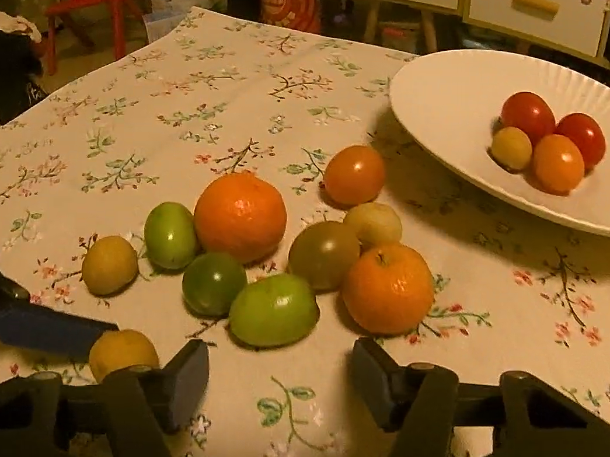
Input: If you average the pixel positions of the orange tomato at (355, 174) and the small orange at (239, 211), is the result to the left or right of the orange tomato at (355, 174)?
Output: left
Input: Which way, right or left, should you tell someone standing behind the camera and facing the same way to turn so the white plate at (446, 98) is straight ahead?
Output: right
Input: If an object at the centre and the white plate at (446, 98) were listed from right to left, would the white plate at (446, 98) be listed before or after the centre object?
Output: before
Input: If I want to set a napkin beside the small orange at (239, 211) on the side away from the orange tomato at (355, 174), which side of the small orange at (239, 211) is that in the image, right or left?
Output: left
